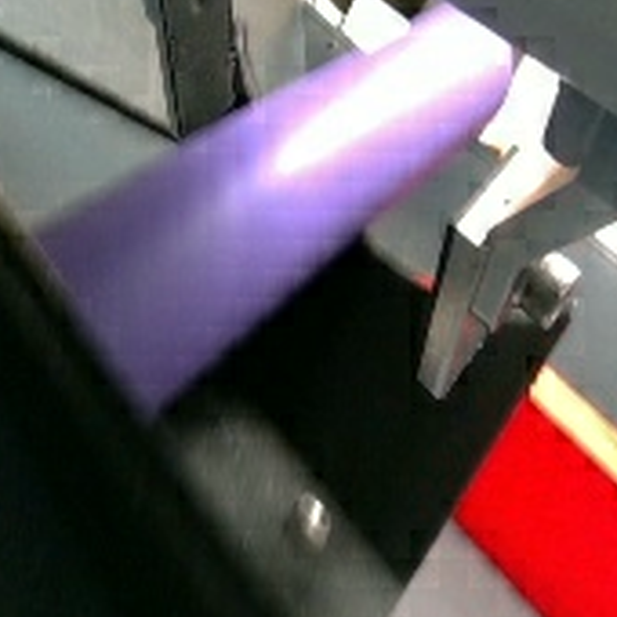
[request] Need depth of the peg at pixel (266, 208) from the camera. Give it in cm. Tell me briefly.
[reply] Measured from the camera, the peg at pixel (266, 208) is 11.0 cm away.
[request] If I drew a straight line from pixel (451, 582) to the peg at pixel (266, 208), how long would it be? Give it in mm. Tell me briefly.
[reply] The direct distance between pixel (451, 582) and the peg at pixel (266, 208) works out to 128 mm.
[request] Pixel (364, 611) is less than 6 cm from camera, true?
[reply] no
